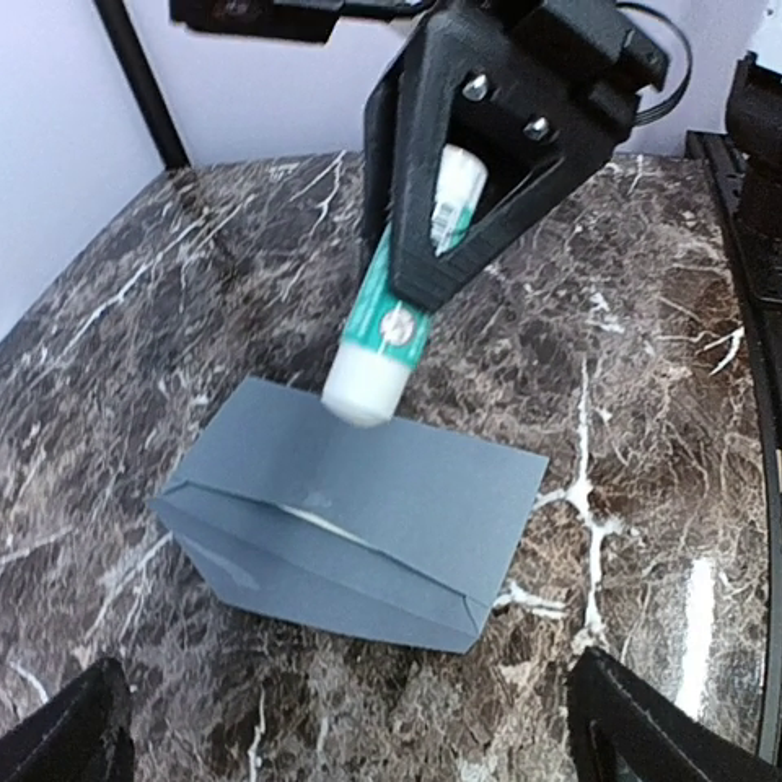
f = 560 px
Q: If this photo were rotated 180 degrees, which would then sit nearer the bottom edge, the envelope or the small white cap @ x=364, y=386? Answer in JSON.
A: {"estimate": "the small white cap"}
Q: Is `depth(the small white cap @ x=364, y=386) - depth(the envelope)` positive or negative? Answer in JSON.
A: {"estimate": "negative"}
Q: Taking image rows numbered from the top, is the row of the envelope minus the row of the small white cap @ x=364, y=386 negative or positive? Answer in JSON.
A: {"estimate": "positive"}
